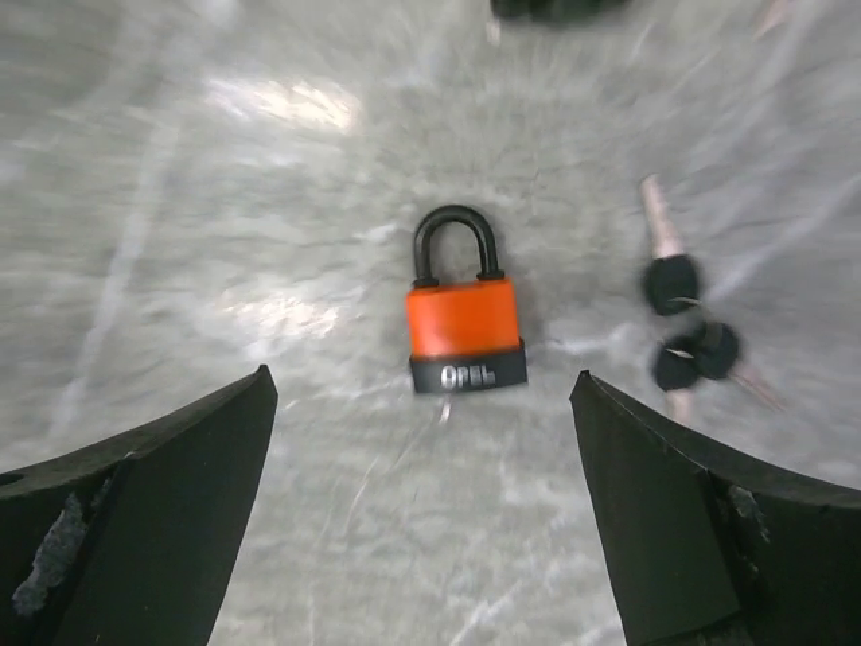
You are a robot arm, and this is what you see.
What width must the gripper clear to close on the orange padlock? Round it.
0.04 metres

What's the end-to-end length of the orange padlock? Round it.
0.07 metres

